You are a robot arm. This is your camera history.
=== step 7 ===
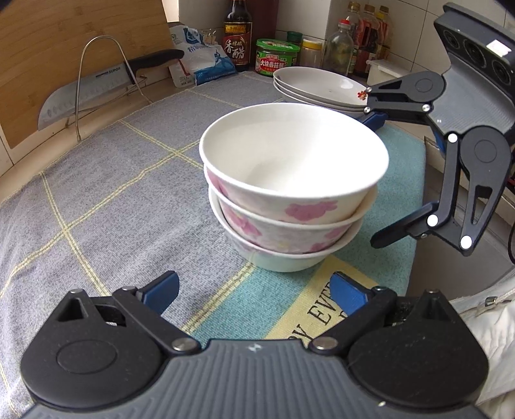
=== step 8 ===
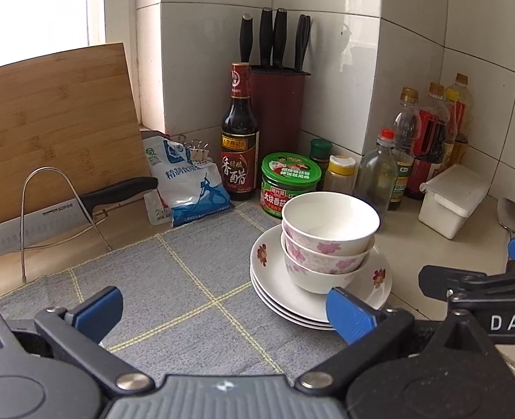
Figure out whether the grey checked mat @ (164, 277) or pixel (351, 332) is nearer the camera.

Pixel (351, 332), I think.

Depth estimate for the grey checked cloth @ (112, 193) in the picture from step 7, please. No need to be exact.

Approximately 22cm.

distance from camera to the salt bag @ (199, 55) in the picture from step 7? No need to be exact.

That's 40cm.

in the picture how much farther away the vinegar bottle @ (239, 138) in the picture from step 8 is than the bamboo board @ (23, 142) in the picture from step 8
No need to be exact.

Just about 18cm.

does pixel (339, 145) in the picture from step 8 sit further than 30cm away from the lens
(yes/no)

Yes.

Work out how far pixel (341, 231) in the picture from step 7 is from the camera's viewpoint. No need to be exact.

That's 13cm.

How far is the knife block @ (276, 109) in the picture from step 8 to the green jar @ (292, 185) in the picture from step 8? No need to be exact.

~15cm

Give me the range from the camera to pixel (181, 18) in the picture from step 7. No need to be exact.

About 39cm.

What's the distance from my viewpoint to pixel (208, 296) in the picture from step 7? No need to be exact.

Around 16cm.

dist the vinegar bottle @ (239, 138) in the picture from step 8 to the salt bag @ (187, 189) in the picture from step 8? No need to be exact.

Around 12cm, point to point.

